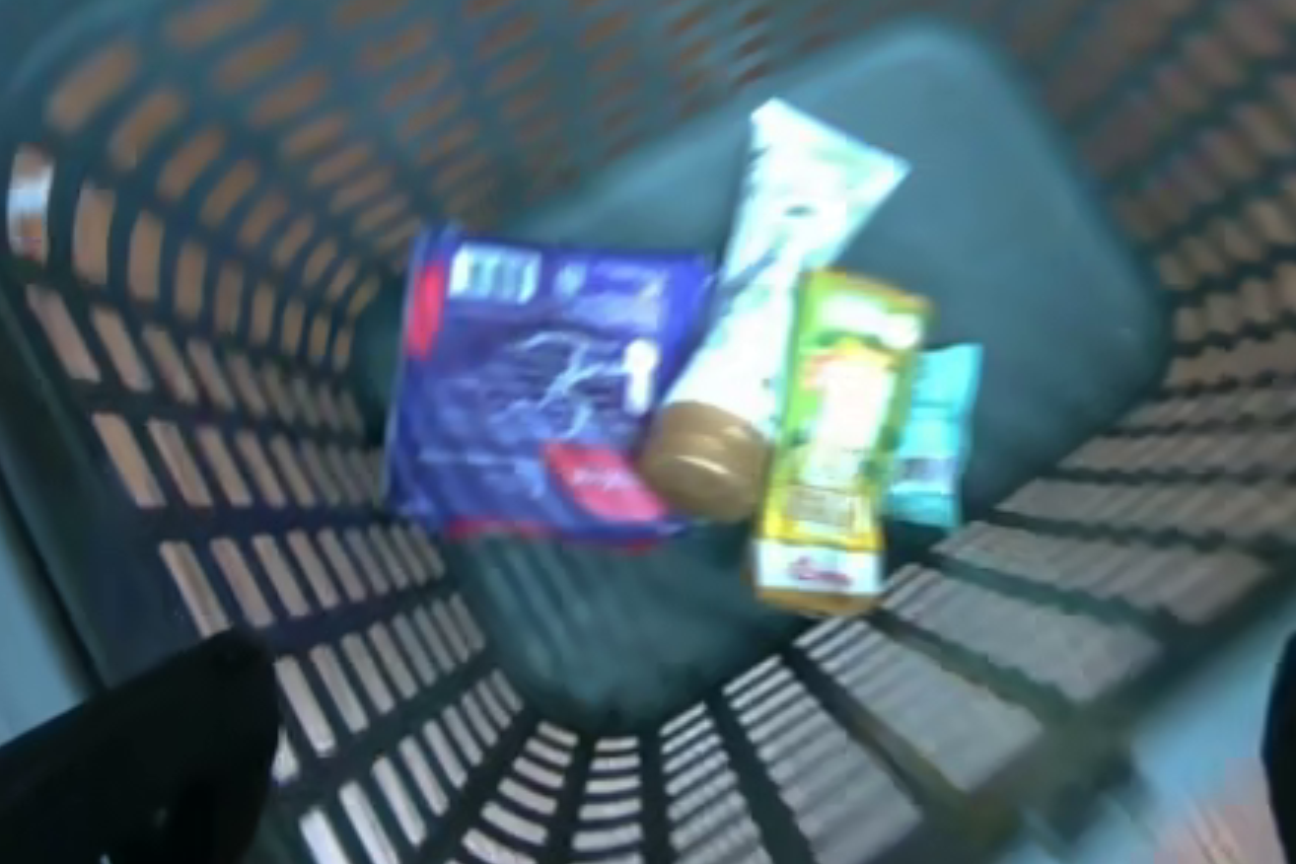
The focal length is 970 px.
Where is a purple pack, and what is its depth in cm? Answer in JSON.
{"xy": [551, 329], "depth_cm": 38.7}
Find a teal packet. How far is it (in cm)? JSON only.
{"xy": [933, 448], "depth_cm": 42.3}
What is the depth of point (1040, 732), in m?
0.23
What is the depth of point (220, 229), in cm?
31.0
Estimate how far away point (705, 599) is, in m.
0.43
